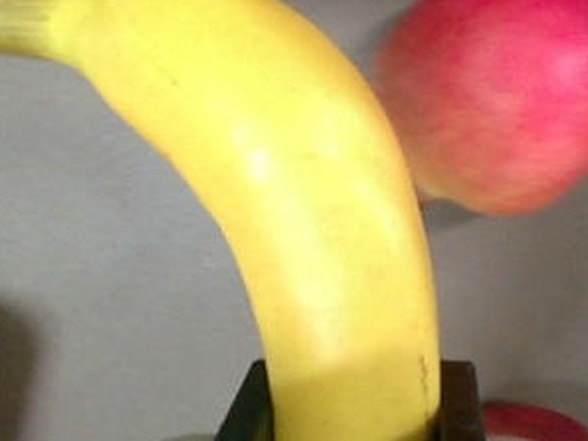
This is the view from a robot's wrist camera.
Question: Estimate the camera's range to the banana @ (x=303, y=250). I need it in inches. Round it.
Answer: About 5 in.

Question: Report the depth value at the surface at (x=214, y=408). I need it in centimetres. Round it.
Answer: About 30 cm.

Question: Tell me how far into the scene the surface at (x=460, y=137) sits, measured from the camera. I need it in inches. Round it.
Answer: About 8 in.

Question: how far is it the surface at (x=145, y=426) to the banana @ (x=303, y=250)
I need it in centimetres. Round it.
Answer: About 20 cm.

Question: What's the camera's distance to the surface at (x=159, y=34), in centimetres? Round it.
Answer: About 14 cm.

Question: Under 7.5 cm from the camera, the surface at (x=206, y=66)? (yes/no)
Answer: No.

